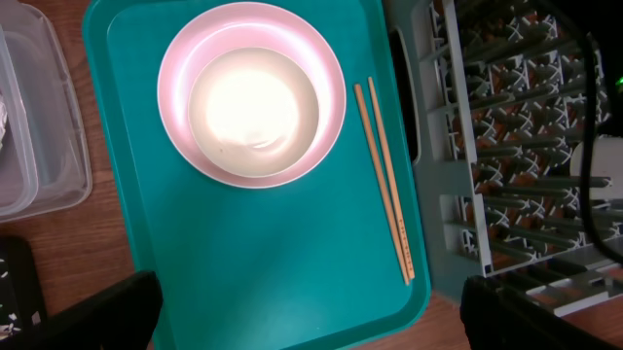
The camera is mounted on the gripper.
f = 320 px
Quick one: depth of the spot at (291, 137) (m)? Around 0.338 metres
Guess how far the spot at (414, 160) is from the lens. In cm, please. Around 35.7 centimetres
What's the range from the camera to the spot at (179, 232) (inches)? Around 12.8 inches
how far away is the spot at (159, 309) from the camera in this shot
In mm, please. Around 97 millimetres
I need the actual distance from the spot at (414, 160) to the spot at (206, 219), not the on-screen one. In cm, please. Around 23.5 centimetres
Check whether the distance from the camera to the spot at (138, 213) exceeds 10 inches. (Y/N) Y
